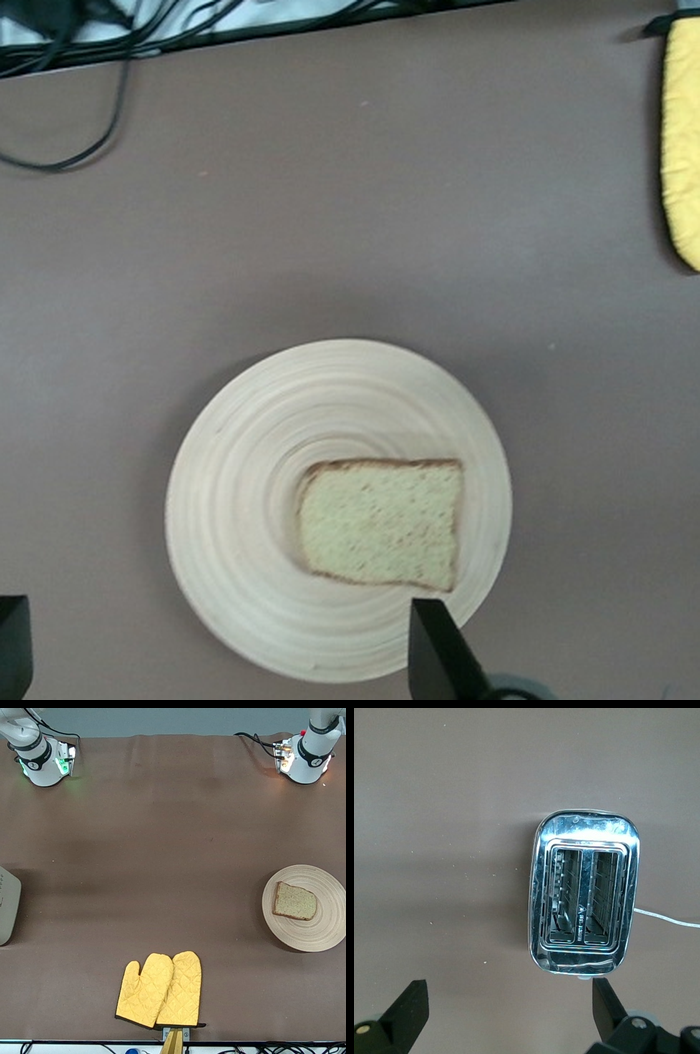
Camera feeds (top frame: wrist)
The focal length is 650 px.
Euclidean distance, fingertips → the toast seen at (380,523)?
42.0 centimetres
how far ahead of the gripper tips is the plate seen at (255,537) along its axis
40.4 centimetres
